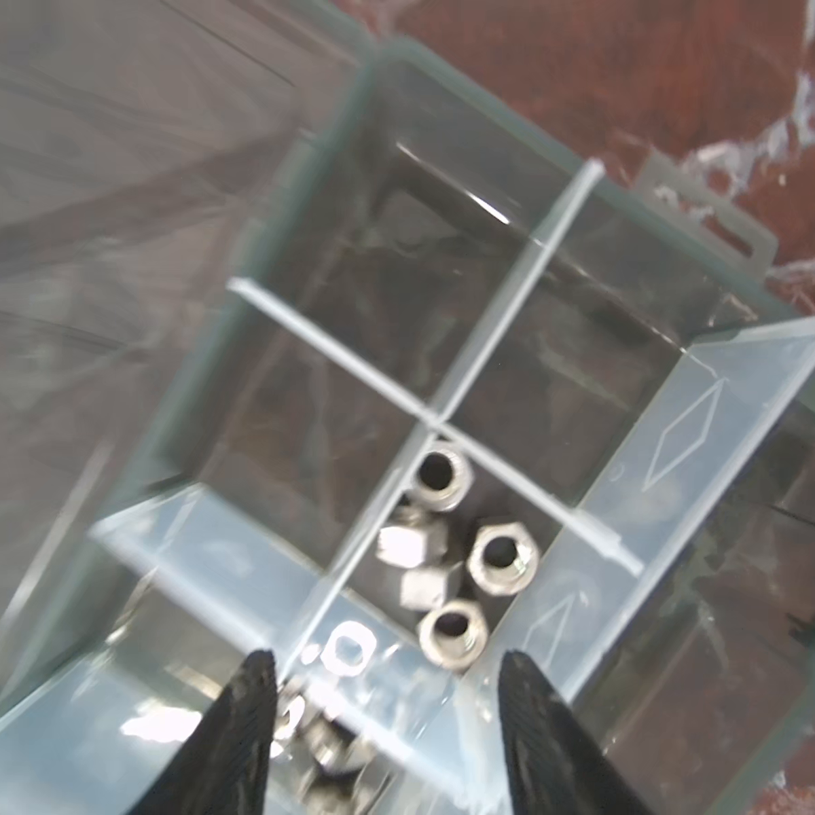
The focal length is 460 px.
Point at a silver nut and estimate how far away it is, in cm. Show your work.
Position in the image: (504, 550)
Opposite edges: (468, 558), (540, 558)
Apparent size = 540 - 468 = 72 px
Physical size ≈ 2.6 cm
Depth = focal length * physical size / apparent size = 460 * 2.6 / 72 = 16.6 cm
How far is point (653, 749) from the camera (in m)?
0.180
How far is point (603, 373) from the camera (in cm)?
17.1
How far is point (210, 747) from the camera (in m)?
0.068
